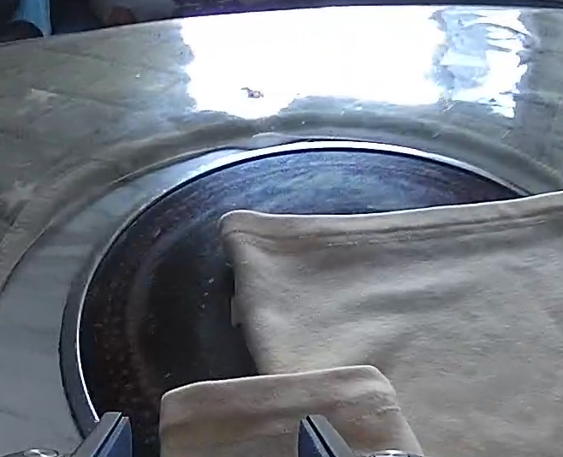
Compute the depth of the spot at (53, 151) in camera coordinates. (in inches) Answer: 13.0 inches
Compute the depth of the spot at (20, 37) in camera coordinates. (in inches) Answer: 39.5 inches
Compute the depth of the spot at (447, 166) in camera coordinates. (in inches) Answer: 12.9 inches
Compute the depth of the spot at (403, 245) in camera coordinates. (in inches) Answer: 10.6 inches
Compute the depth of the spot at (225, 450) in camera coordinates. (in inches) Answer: 7.1 inches
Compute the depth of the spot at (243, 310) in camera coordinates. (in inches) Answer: 9.2 inches
